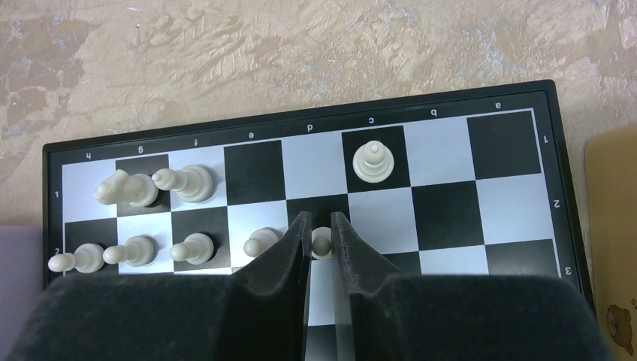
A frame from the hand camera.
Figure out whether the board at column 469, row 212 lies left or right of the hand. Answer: For the board at column 469, row 212, it's right.
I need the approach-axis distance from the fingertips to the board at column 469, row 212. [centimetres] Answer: About 0.7 cm.
